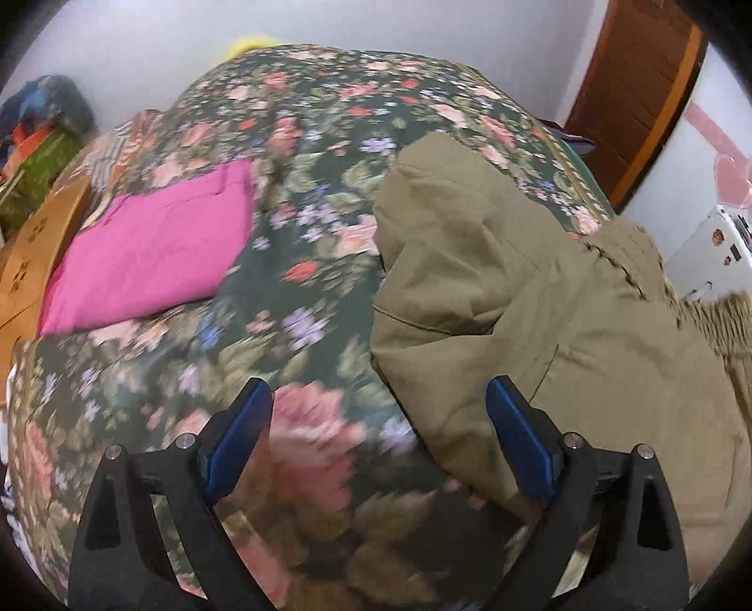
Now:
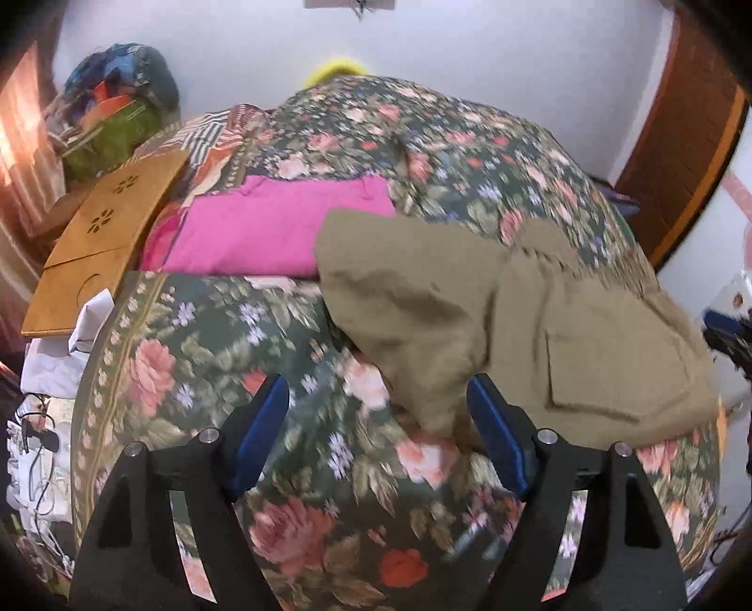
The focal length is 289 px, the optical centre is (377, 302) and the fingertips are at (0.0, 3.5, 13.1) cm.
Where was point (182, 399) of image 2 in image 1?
[60, 483]
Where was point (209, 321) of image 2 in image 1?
[62, 396]
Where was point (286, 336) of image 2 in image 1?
[115, 405]
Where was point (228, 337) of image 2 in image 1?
[75, 412]
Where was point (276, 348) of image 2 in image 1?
[111, 420]
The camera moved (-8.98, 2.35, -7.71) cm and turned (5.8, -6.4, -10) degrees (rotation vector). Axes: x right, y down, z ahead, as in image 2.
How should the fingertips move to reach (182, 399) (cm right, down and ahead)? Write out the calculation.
In image 1: (60, 483)
Lens distortion: too large to triangulate
Estimated depth ≈ 15.4 cm
Right of the camera ≈ -13.2 cm
Down from the camera ≈ 6.5 cm
Offset = (right, down, depth) − fingertips = (-13.2, 6.5, 15.4) − (0.0, 3.5, 13.1) = (-13.2, 3.0, 2.3) cm
Would the fingertips close on that exact spot? no
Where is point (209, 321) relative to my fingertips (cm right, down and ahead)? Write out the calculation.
In image 1: (62, 396)
Lens distortion: too large to triangulate
Estimated depth ≈ 19.4 cm
Right of the camera ≈ -12.9 cm
Down from the camera ≈ 1.5 cm
Offset = (right, down, depth) − fingertips = (-12.9, 1.5, 19.4) − (0.0, 3.5, 13.1) = (-12.9, -2.0, 6.3) cm
Would the fingertips close on that exact spot? no
